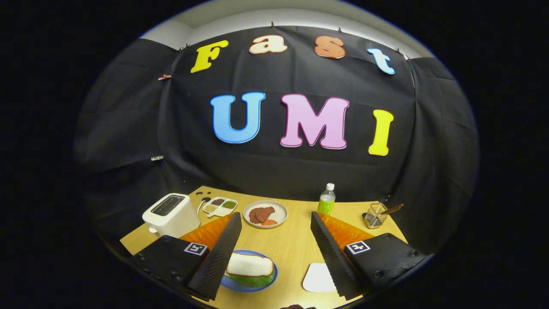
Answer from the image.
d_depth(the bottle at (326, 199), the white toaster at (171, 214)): 18.6 cm
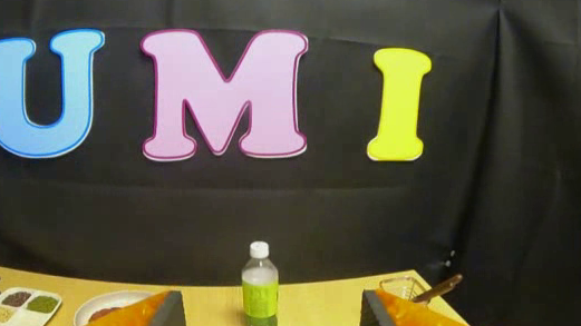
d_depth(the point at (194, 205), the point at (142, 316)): 65.6 cm
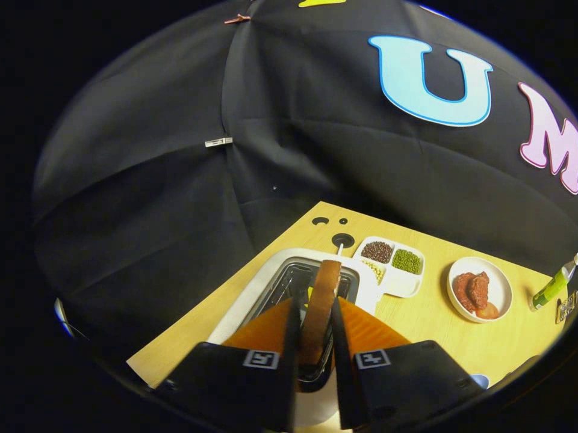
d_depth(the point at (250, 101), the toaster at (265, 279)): 36.9 cm
